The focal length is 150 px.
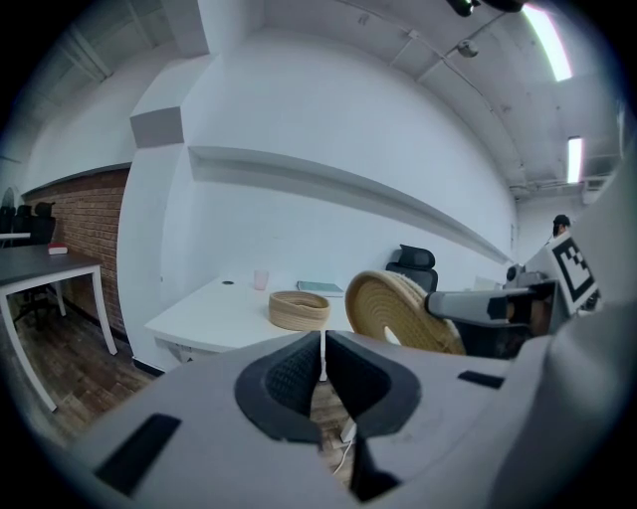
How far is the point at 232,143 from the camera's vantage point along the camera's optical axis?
0.61 m

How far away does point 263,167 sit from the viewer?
0.81m

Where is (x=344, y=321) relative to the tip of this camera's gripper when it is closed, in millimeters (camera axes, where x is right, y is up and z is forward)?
(86, -205, 431)

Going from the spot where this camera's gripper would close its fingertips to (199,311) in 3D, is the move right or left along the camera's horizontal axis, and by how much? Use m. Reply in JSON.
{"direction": "left", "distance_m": 0.411}

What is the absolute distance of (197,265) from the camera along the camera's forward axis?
76.7 centimetres

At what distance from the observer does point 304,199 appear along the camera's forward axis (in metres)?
0.88

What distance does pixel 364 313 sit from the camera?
23.2 cm

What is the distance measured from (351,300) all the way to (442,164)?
150.0 cm

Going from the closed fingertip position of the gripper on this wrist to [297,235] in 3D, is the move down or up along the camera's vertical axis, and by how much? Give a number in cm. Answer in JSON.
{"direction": "up", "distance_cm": 16.9}

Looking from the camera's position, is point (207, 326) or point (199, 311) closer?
point (207, 326)

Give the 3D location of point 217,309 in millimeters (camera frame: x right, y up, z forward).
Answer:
(-363, -197, 454)

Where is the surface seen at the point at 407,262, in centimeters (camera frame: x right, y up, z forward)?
(62.2, -6.3, 98.3)

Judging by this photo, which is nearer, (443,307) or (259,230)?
(443,307)

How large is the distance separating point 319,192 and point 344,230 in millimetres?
290

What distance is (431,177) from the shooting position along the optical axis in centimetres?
93.7

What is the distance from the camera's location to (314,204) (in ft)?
2.96

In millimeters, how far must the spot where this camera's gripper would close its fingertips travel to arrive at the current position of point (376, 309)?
128

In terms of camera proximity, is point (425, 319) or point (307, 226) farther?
point (307, 226)

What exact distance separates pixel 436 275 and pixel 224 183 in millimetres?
1647

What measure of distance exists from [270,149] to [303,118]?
0.930 feet

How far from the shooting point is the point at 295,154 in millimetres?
699

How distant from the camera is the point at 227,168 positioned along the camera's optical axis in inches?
29.67

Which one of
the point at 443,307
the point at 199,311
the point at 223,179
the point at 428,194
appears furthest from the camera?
the point at 428,194

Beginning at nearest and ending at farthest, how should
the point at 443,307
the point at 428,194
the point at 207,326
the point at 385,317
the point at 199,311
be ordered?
1. the point at 443,307
2. the point at 385,317
3. the point at 207,326
4. the point at 199,311
5. the point at 428,194

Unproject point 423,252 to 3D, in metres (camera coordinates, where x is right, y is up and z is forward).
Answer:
(0.794, 0.016, 1.024)

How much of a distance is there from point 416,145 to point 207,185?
1.48 metres

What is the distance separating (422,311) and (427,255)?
3.729ft
